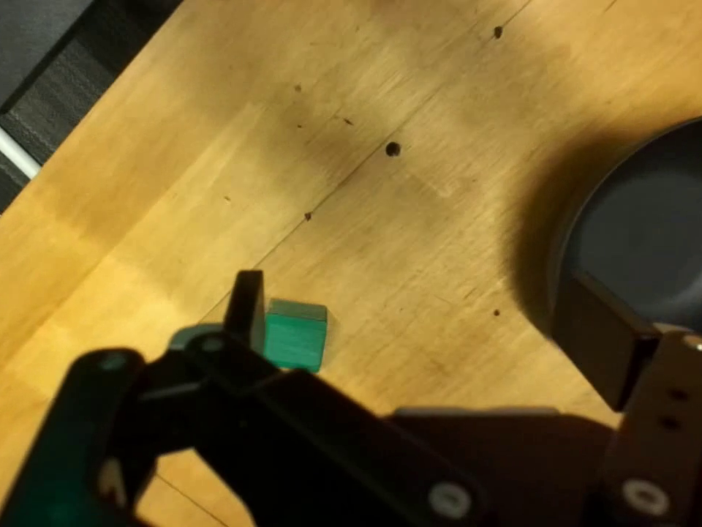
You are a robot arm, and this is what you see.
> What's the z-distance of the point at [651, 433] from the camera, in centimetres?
Approximately 8.3 cm.
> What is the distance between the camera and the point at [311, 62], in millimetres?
Close to 337 mm.
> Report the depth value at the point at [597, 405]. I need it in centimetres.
Around 40.3 cm.
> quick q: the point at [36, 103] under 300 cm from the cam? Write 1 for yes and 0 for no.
1
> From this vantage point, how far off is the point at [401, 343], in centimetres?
About 38.5 cm from the camera.
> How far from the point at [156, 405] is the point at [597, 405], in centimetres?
~37.6 cm
